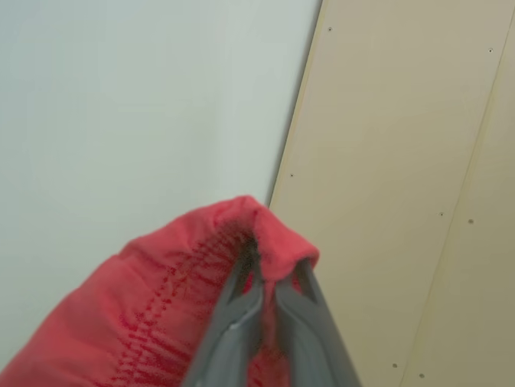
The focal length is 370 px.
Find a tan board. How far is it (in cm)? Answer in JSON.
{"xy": [418, 3], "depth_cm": 88.8}
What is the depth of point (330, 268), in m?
1.049
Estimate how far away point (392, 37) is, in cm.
92.0
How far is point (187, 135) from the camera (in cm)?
76.7
